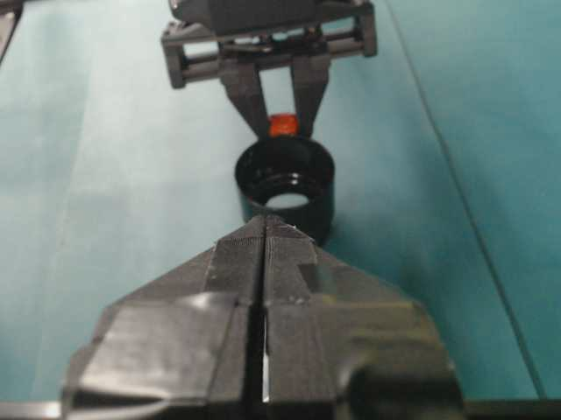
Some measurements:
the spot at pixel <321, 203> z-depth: 371 millimeters
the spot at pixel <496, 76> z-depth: 535 millimeters
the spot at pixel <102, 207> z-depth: 476 millimeters
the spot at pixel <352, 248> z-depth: 426 millimeters
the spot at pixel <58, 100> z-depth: 578 millimeters
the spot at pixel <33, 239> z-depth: 461 millimeters
